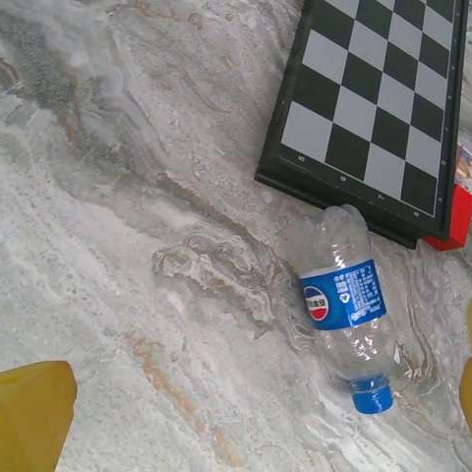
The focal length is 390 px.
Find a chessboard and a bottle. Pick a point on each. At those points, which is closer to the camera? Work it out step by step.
Chessboard: pixel (364, 127), depth ≈ 33.6 cm
Bottle: pixel (328, 251), depth ≈ 28.2 cm
Depths: 28.2 < 33.6
Closer: bottle
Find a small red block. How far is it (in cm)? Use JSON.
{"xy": [462, 199], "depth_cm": 38.6}
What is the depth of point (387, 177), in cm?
33.4
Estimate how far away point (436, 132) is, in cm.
37.3
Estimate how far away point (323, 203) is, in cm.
33.8
